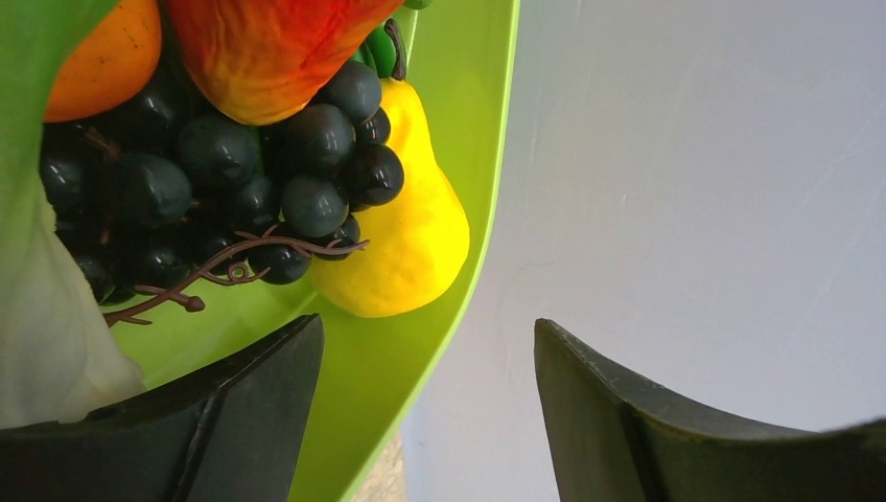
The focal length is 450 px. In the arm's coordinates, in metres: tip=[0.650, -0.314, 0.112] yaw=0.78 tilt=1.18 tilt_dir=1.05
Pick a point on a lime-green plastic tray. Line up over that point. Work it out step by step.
Lime-green plastic tray: pixel (382, 352)
Where the gripper would land: (365, 308)
Offset right in the image: about 0.004 m
Offset up in the image: about -0.023 m
Image right, in the arm's axes = (cos(yaw), sin(yaw)) = (cos(0.78), sin(0.78)) = (0.711, 0.703)
Image up, in the arm's axes = (-sin(yaw), cos(yaw)) = (-0.703, 0.711)
Move = offset right * image right + offset up * image up = 0.004 * (0.711, 0.703) + (-0.023) * (-0.703, 0.711) = (0.019, -0.014) m
Goal = tip + move = (0.650, -0.314) + (0.019, -0.014) = (0.669, -0.328) m
Length of the move = sqrt(0.019^2 + (-0.014)^2) = 0.024 m
Lined up before the move (within 0.02 m)? 0.024 >= 0.02, so no
